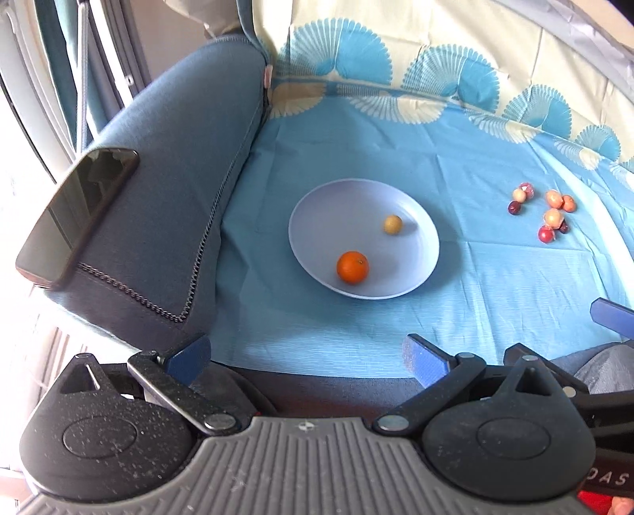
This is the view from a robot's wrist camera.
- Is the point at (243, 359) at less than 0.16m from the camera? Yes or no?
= no
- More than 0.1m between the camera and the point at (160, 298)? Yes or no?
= yes
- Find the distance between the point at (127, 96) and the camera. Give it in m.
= 0.582
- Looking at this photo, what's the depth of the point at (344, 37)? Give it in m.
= 0.508
